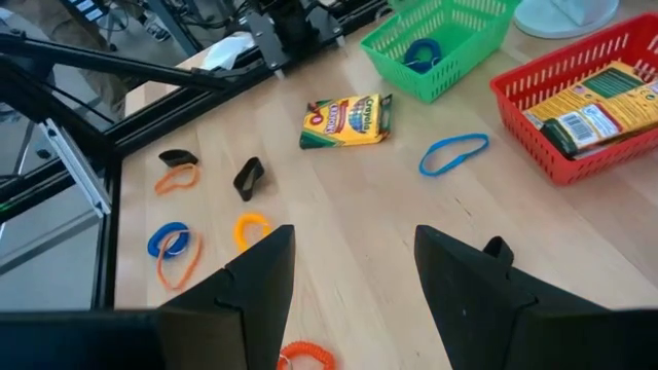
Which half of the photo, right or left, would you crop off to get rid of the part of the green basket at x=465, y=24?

right

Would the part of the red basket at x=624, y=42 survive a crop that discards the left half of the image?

yes

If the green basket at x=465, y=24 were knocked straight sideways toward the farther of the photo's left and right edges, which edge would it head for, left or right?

left

